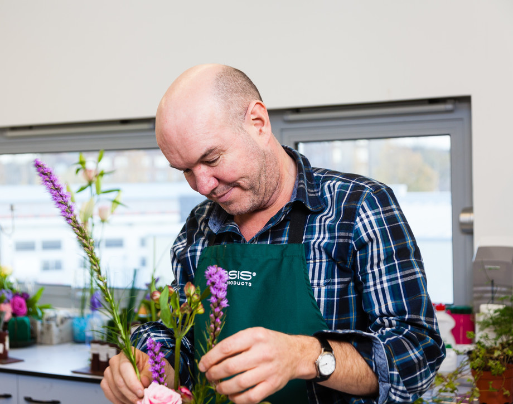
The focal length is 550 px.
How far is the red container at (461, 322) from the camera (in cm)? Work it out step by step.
Opposite edges: (461, 305), (461, 344)
True size ≈ 15.1 cm
Size in pixels = 344 - 305 = 39 px
Distance = focal length · true size / size in pixels = 550 · 15.1 / 39 = 212.9 cm
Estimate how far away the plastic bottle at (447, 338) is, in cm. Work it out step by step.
Opposite edges: (442, 303), (446, 374)
True size ≈ 26.4 cm
Size in pixels = √((446 - 442)² + (374 - 303)²) = 71 px
Distance = focal length · true size / size in pixels = 550 · 26.4 / 71 = 204.5 cm
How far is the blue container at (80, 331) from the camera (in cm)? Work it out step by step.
Opposite edges: (79, 316), (78, 343)
True size ≈ 14.1 cm
Size in pixels = √((79 - 78)² + (343 - 316)²) = 27 px
Distance = focal length · true size / size in pixels = 550 · 14.1 / 27 = 287.2 cm
